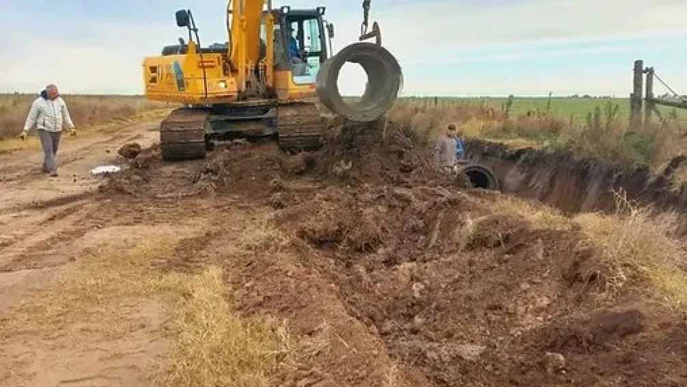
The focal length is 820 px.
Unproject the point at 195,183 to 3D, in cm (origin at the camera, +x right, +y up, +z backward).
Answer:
(-233, 16, -1293)

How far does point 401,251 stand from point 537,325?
2.88 metres

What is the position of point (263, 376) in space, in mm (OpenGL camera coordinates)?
(-468, -1075, -4820)

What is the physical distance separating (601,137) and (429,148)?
3.34m

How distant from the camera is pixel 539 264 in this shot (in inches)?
277

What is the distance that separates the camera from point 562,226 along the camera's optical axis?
7.95 metres

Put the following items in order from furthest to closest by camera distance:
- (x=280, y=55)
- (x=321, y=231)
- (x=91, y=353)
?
(x=280, y=55) → (x=321, y=231) → (x=91, y=353)

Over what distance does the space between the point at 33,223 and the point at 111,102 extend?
47.9 metres

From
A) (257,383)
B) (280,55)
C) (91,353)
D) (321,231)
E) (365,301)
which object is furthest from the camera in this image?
(280,55)

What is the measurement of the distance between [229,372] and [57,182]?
35.2 ft

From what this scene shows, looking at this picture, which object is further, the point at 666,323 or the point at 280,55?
the point at 280,55

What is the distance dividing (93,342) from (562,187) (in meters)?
11.2

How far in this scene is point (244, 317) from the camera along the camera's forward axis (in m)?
5.98

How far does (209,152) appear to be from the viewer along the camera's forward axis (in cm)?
1518

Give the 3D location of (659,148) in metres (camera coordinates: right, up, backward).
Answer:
(5.25, 0.76, -13.62)

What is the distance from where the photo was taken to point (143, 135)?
93.1 feet

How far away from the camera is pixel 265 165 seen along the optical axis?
43.5 ft

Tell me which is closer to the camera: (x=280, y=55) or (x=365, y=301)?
(x=365, y=301)

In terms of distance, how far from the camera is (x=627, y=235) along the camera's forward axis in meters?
6.45

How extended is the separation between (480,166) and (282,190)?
4121mm

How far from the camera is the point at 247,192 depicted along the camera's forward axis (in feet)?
40.2

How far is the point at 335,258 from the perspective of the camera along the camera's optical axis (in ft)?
27.7

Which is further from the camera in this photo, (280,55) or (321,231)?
(280,55)
